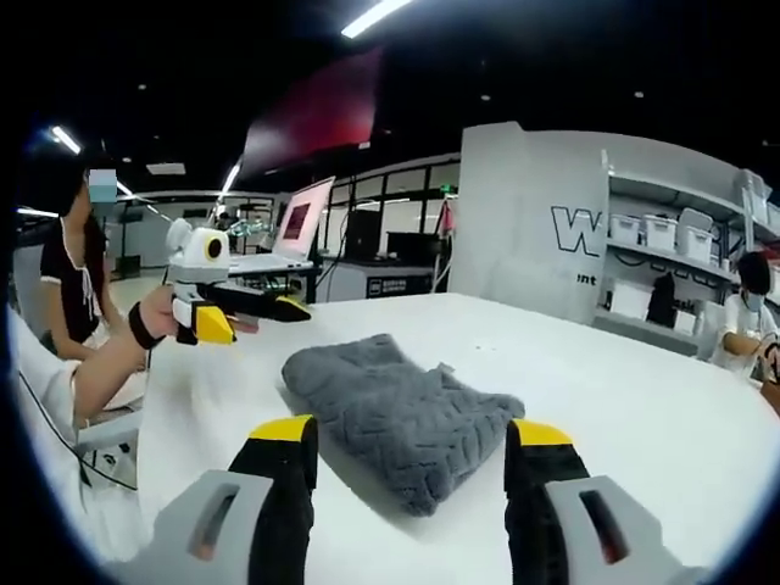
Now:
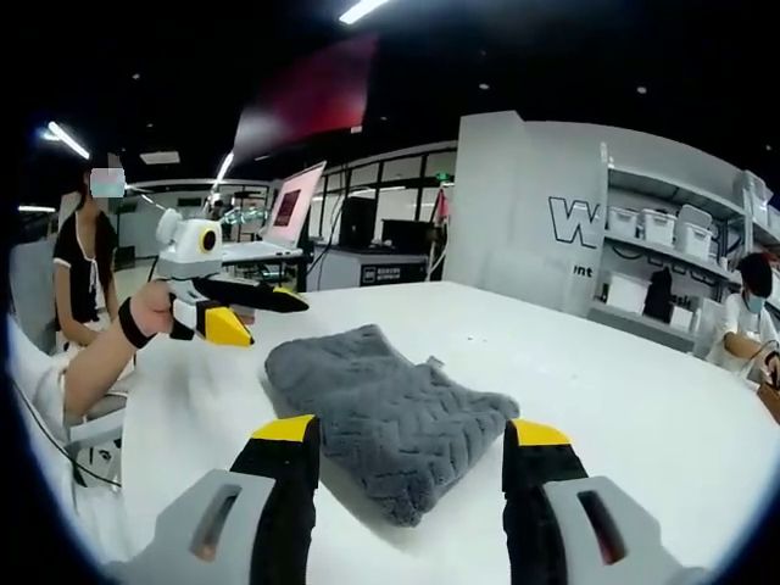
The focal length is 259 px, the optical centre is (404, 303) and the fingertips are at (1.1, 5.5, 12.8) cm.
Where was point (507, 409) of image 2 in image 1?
[514, 408]
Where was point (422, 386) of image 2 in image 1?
[435, 390]
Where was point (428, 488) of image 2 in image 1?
[444, 478]
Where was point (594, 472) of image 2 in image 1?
[595, 472]
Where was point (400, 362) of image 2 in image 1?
[413, 368]
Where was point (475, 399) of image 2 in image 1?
[484, 399]
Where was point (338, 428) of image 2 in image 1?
[359, 427]
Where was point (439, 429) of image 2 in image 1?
[452, 426]
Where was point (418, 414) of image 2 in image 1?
[433, 414]
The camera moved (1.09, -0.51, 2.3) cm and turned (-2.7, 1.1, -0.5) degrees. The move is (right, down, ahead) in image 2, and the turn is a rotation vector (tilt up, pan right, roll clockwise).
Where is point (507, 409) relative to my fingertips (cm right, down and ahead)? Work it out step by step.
Same point in image 1: (514, 408)
Lens distortion: too large to triangulate
Estimated depth: about 26.2 cm
Right of the camera: about 11.8 cm
Down from the camera: about 12.1 cm
Offset = (right, down, depth) - fingertips = (11.8, 12.1, 26.2) - (1.1, 5.5, 12.8) = (10.7, 6.6, 13.4) cm
Would closing now pinch that exact spot? no
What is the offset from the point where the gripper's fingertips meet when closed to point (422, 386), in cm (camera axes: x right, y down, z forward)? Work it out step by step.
Same point in image 1: (435, 390)
Lens distortion: small
Corrected for the turn = (435, 390) rotated by (2.7, -1.1, 0.5) degrees = (429, 377)
Parallax in y = 377 - 386 = -9 px, too small to triangulate
Estimated depth: about 30.6 cm
Right of the camera: about 2.2 cm
Down from the camera: about 10.3 cm
Offset = (right, down, depth) - fingertips = (2.2, 10.3, 30.6) - (1.1, 5.5, 12.8) = (1.1, 4.8, 17.8) cm
Would closing now pinch that exact spot? no
